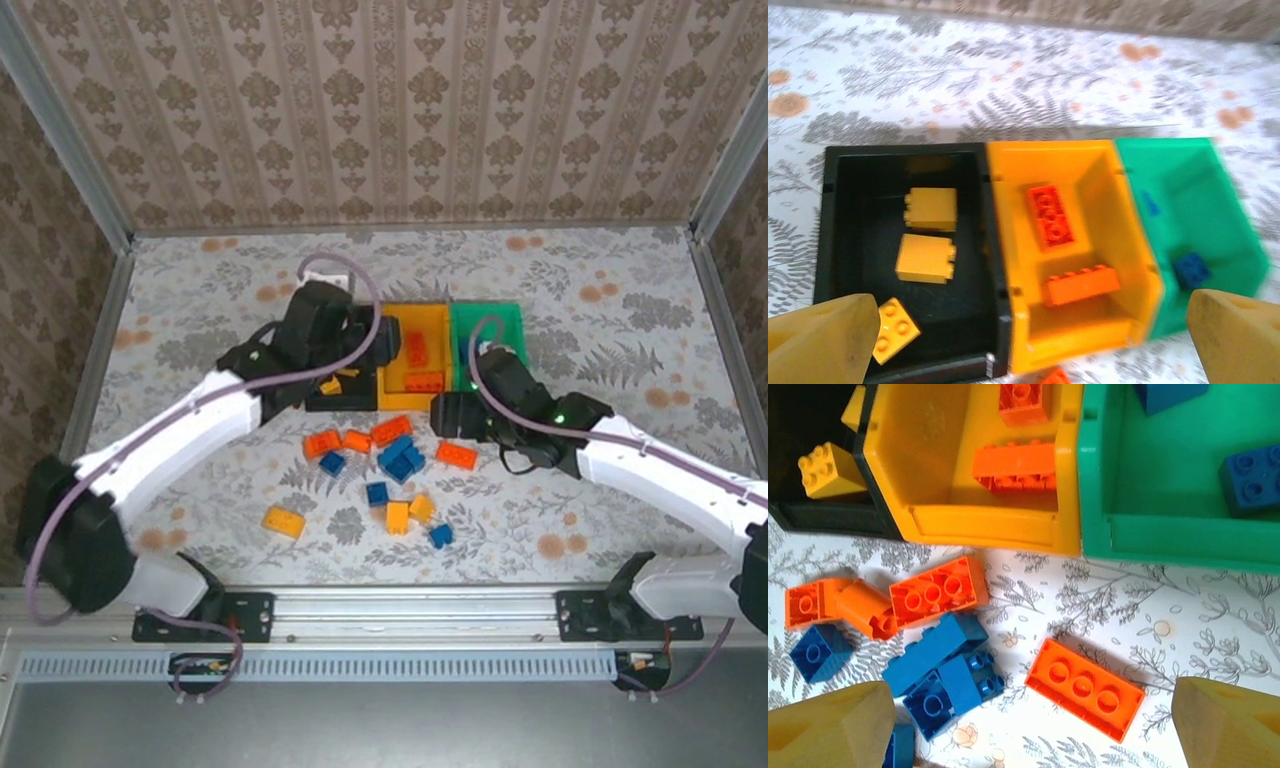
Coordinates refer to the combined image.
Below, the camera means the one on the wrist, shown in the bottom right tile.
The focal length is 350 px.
A ruler laid along the flat red-orange brick at <1085, 688> would read about 2.5 inches.
In reality, the flat red-orange brick at <1085, 688> is 1.3 inches wide.
